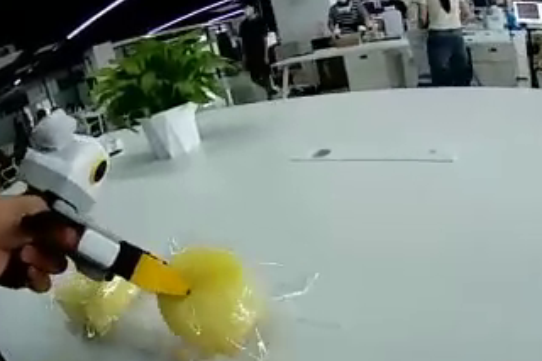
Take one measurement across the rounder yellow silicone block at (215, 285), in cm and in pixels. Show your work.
Real span ≈ 7.9 cm
Endpoints: (188, 341), (231, 255)
Span in pixels = √((231 − 188)² + (341 − 255)²) = 96 px
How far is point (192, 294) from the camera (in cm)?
28.0
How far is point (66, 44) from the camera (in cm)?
496.7
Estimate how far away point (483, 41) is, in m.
2.262
